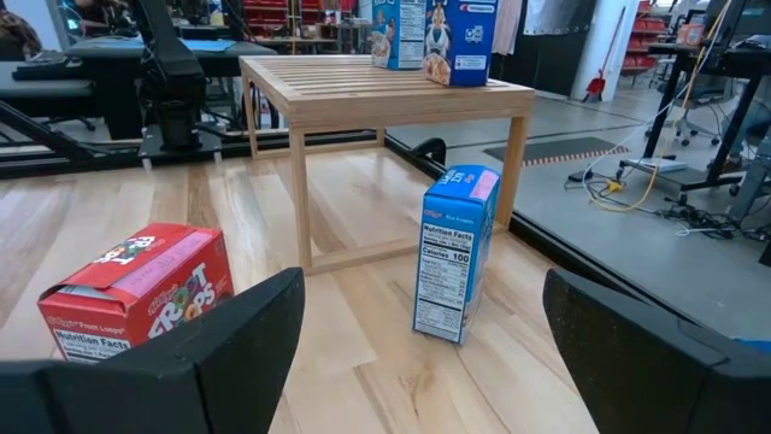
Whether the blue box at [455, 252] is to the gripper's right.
yes
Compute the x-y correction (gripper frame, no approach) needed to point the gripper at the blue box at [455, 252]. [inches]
1.4in to the right and 2.3in down
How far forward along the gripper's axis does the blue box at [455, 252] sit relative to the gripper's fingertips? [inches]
6.0in
